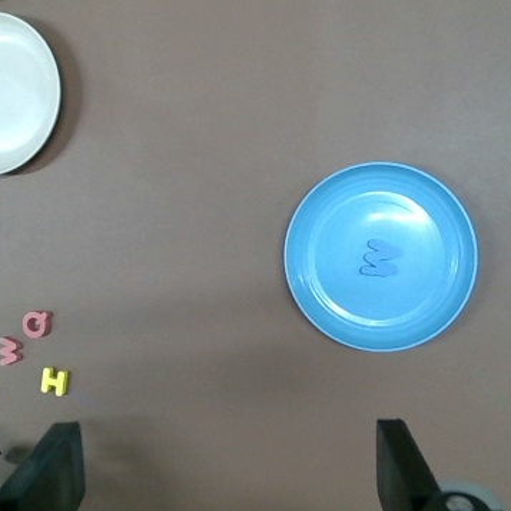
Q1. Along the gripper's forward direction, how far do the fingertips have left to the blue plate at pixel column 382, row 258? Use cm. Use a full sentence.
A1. The approach-axis offset between the TCP and the blue plate at pixel column 382, row 258 is 43 cm.

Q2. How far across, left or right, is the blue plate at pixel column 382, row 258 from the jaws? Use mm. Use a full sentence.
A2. Measured sideways from the fingers, the position of the blue plate at pixel column 382, row 258 is 139 mm right.

